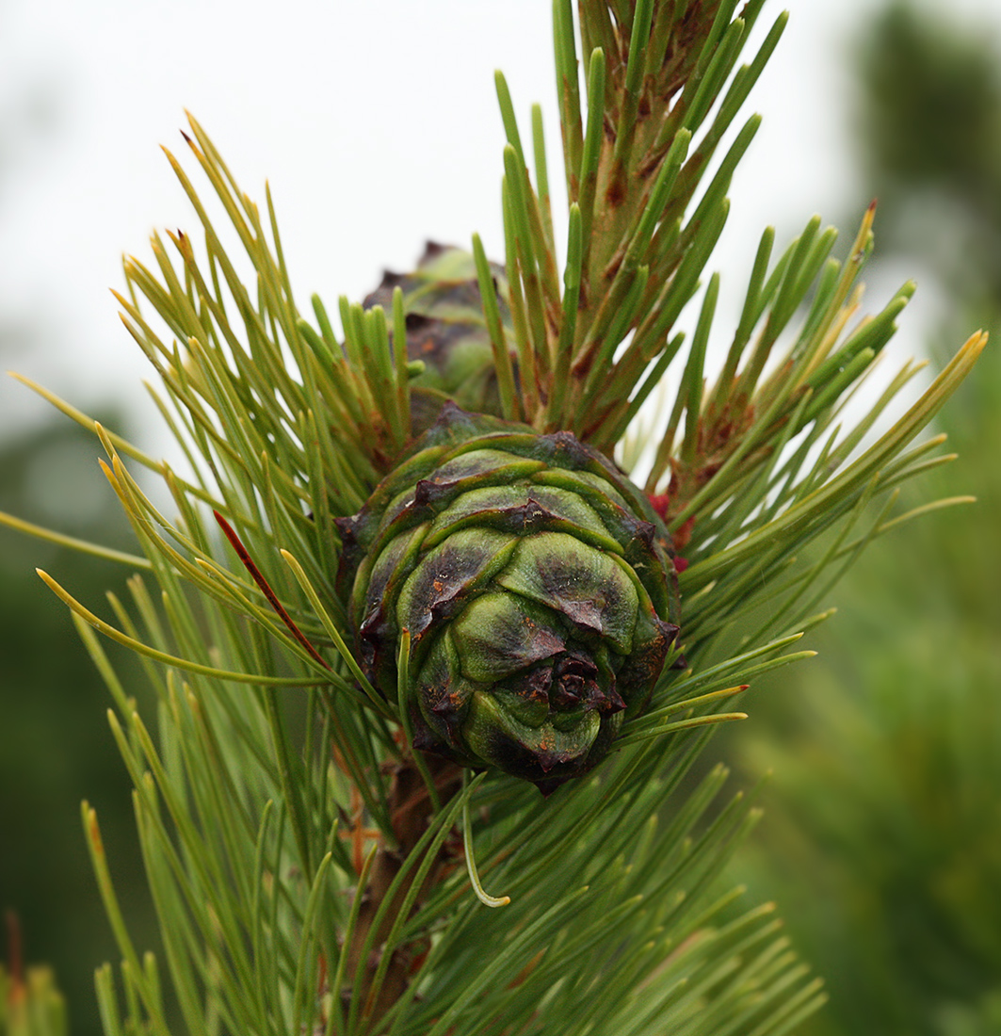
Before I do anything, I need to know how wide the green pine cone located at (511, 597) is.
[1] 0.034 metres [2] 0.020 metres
[1]

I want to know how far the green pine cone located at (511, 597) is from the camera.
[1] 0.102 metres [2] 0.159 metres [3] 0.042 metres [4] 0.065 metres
[2]

